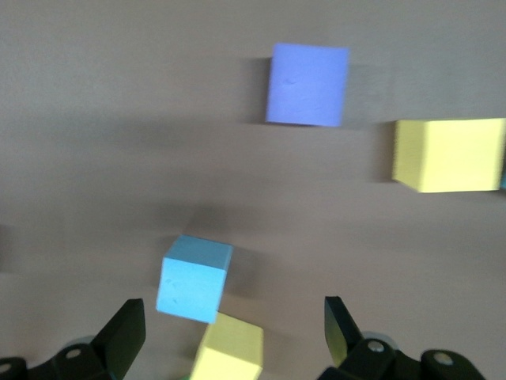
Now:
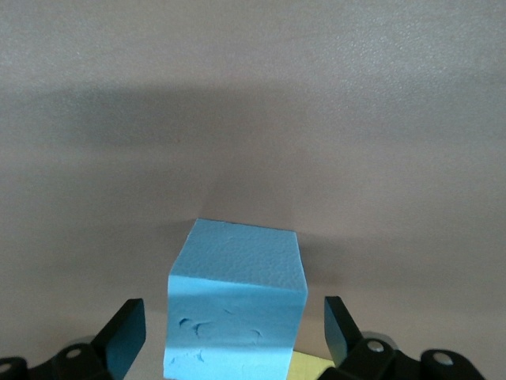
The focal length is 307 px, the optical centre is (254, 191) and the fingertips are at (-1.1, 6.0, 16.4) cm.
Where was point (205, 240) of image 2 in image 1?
[182, 245]
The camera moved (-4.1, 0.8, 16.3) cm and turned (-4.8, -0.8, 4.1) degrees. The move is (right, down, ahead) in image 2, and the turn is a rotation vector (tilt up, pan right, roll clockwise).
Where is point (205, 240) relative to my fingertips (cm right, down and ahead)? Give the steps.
Match in image 1: (182, 245)
Lens distortion: small, but the shift is too small to rely on once the turn is undone
Estimated depth ≈ 16.2 cm
Right of the camera = (x - centre x) * depth / focal length = (205 - 254) * 16.2 / 307 = -2.6 cm
Down from the camera = (y - centre y) * depth / focal length = (240 - 191) * 16.2 / 307 = 2.6 cm
Offset = (right, down, depth) - fingertips = (-2.6, 2.6, 16.2) - (-1.1, 6.0, 16.4) = (-1.5, -3.4, -0.2) cm
Would the fingertips close on that exact spot? no
